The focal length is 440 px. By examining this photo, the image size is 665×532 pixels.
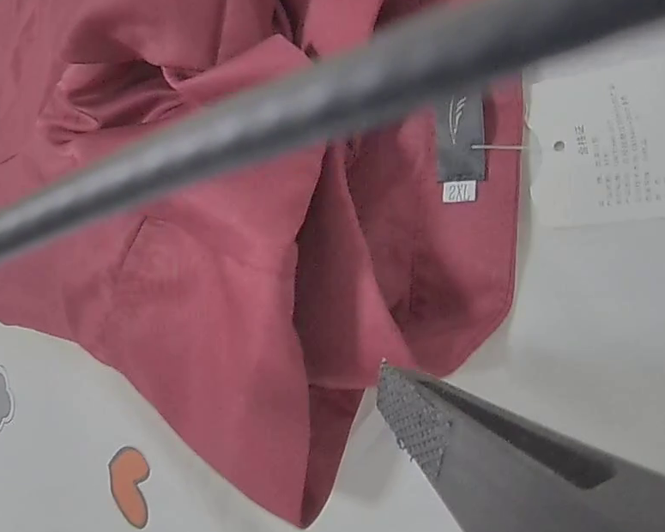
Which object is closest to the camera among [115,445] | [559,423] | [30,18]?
[559,423]

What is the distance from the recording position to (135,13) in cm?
14.3

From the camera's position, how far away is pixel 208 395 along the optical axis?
148mm

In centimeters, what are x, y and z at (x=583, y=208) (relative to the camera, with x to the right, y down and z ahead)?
(8.1, -1.5, 14.0)

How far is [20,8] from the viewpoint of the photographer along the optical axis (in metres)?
0.307

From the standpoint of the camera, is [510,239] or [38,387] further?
[38,387]

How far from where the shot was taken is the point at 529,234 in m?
0.147

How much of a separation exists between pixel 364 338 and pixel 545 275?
0.061m

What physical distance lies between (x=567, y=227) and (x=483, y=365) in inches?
1.96

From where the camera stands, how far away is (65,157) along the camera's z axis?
0.212 m

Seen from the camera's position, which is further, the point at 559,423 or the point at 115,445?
the point at 115,445

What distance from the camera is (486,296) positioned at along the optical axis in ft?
0.485

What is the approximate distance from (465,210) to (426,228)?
14 mm

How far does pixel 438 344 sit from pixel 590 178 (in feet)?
0.231

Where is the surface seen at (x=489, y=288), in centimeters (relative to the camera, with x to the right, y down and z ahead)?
(5.0, 0.8, 14.7)

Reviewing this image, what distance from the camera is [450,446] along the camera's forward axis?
0.278ft

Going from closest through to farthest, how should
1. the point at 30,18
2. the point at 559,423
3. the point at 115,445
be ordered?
the point at 559,423 → the point at 115,445 → the point at 30,18

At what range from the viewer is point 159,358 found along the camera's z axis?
0.155m

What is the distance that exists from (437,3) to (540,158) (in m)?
0.067

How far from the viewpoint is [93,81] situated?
183 millimetres

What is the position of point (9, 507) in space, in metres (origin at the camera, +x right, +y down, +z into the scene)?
(-0.200, 0.178, 0.238)

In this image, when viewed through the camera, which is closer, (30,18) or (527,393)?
(527,393)

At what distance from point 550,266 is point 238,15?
14.1 centimetres
